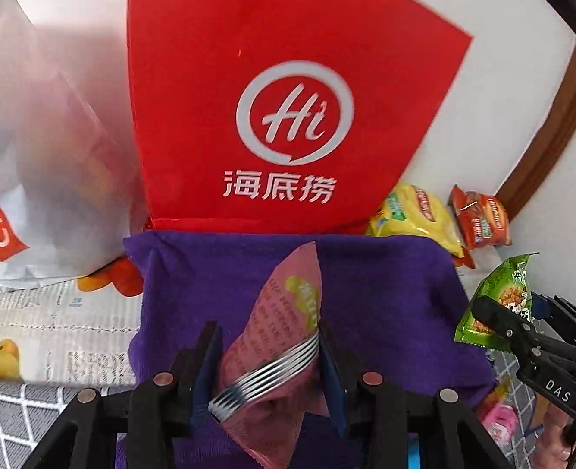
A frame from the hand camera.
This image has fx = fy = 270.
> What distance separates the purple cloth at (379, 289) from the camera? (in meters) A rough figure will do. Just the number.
0.28
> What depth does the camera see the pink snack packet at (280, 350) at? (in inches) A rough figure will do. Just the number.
3
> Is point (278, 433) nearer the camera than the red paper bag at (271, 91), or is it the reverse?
point (278, 433)
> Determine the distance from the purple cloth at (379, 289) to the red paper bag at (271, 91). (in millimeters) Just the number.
226
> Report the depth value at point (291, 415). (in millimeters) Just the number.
91
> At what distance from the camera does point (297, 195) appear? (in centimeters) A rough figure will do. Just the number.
23
